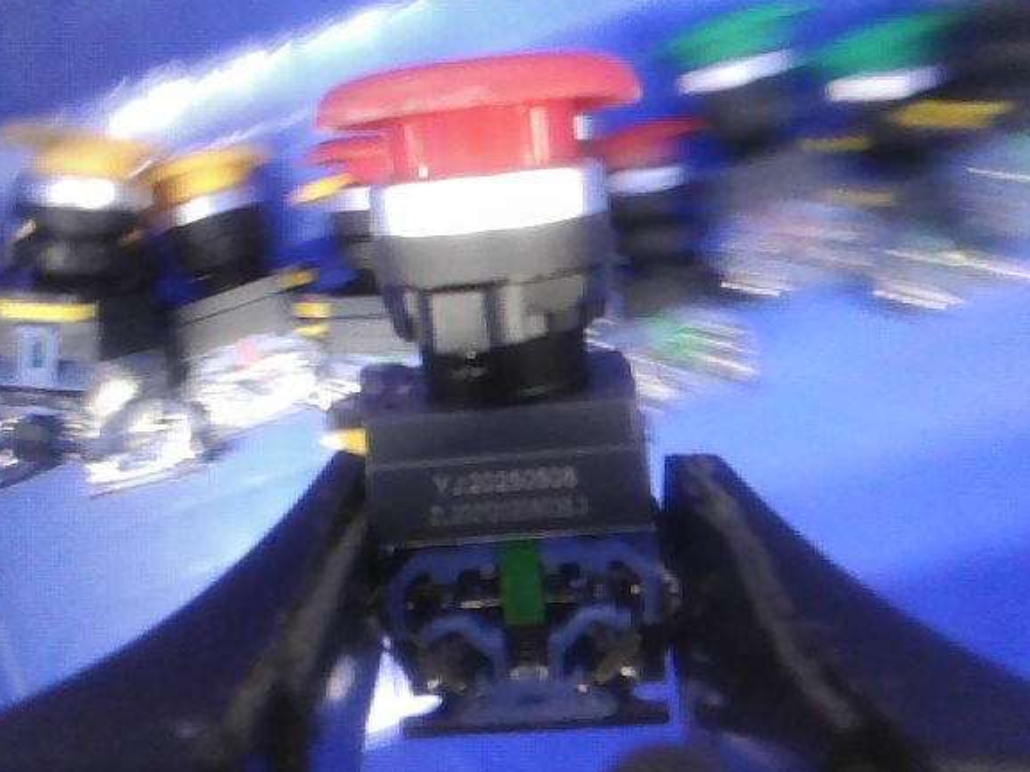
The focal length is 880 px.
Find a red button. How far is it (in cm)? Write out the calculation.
Position in the image: (478, 114)
Edge pixels: (473, 60), (486, 171)
Size in pixels = √((486 − 473)² + (171 − 60)²) = 112 px
Real size ≈ 1.2 cm
Depth = focal length × real size / size in pixels = 880 × 1.2 / 112 = 9.4 cm
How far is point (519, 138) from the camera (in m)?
0.097
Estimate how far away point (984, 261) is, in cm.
21.9
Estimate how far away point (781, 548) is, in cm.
9.0
